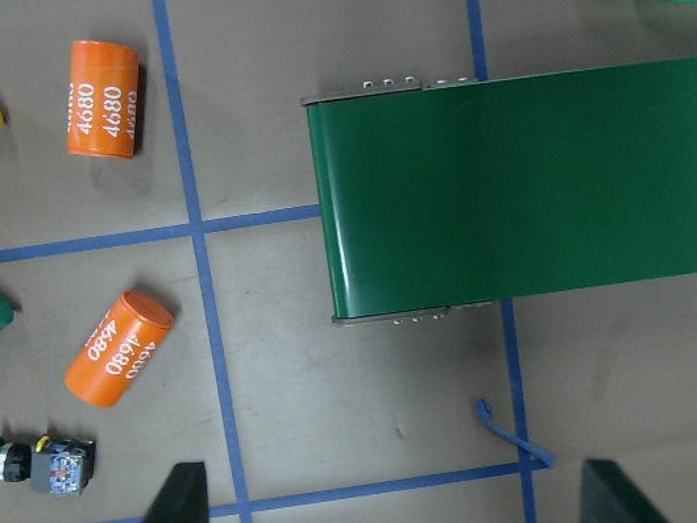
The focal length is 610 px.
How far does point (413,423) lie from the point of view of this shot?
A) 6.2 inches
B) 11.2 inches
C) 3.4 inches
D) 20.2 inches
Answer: D
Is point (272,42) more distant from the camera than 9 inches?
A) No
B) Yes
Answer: B
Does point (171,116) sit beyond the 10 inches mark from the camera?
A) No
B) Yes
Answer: B
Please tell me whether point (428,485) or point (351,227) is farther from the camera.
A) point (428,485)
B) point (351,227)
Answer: A
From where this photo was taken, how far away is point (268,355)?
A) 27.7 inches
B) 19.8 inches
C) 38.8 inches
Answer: B
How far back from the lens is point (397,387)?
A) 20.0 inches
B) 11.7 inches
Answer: A
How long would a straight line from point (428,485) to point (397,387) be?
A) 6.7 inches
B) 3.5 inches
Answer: B
